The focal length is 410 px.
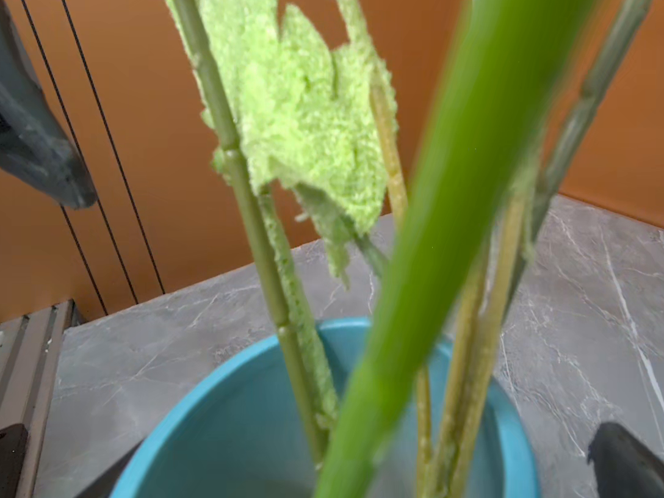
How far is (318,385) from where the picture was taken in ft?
0.321

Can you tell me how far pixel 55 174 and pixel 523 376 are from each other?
1.177ft

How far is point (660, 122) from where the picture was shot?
496mm

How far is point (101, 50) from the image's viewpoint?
0.511 m

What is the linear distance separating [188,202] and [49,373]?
0.242 m

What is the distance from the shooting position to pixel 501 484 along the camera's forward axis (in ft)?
0.214

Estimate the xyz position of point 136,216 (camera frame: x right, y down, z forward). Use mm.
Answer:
(-258, -44, 597)

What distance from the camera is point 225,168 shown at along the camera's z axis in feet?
0.266

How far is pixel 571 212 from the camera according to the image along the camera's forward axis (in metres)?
0.583

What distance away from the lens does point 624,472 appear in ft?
0.254

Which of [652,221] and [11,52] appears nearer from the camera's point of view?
[11,52]

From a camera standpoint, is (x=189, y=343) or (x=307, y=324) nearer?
(x=307, y=324)

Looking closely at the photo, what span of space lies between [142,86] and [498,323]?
22.80 inches

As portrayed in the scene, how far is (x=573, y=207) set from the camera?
1.943 feet

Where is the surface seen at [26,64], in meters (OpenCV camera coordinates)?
(-0.079, -0.046, 0.116)

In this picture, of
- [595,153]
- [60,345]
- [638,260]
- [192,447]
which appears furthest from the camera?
[595,153]

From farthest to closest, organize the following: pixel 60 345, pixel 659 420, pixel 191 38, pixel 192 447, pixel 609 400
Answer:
pixel 60 345 → pixel 609 400 → pixel 659 420 → pixel 192 447 → pixel 191 38

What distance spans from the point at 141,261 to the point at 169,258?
3.4 cm

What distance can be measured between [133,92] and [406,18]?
1.368 feet

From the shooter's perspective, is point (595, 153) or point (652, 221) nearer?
point (652, 221)

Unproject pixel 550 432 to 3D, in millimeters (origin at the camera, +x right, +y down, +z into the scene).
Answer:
(166, 129, 304)

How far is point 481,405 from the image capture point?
0.068 metres

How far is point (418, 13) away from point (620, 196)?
42.7 cm
